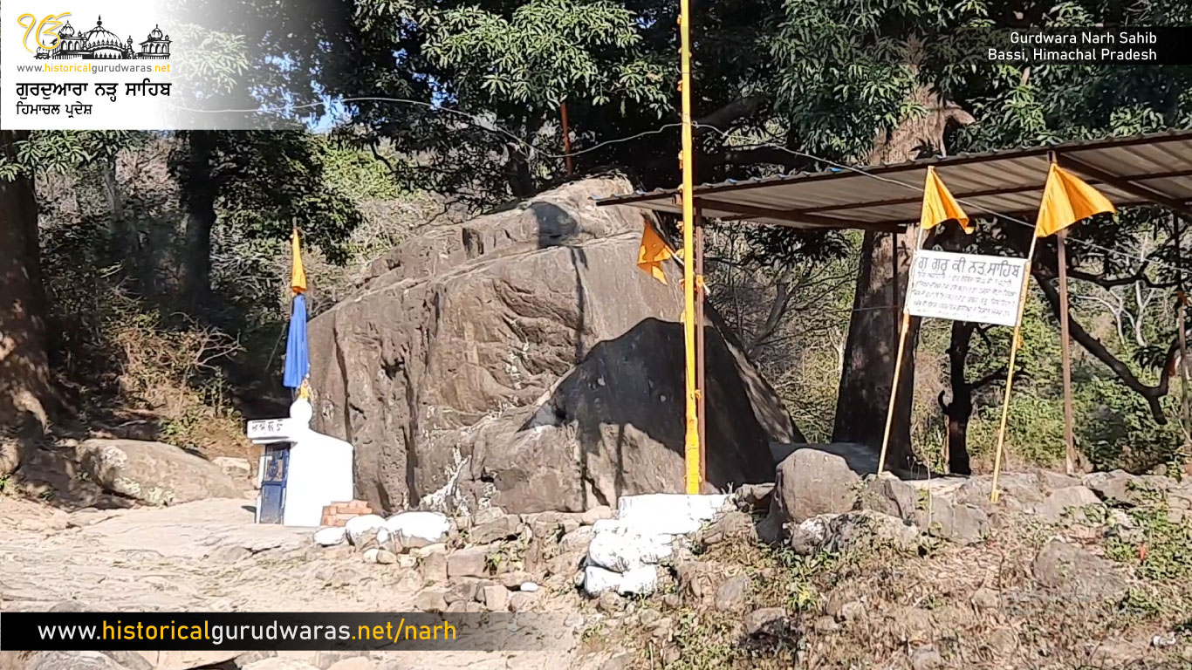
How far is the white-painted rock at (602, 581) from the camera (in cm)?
831.2
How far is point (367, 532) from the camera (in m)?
10.414
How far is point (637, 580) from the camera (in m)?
8.125
